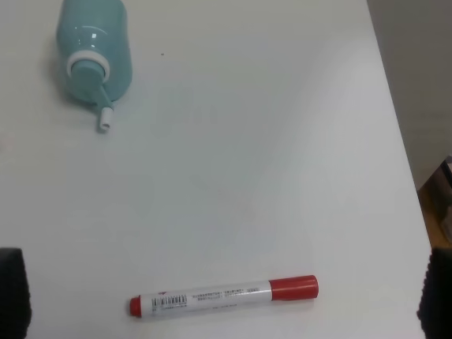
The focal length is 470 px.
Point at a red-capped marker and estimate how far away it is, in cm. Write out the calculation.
Position in the image: (224, 296)
Opposite edges: (129, 308), (318, 286)
Size in the image = sqrt((318 - 129)^2 + (308 - 286)^2) = 190 px
Physical size ≈ 14.4 cm
Distance = focal length * physical size / size in the image = 470 * 14.4 / 190 = 35.6 cm
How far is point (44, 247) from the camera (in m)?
0.382
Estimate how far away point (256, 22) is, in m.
0.570
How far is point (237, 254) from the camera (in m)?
0.391
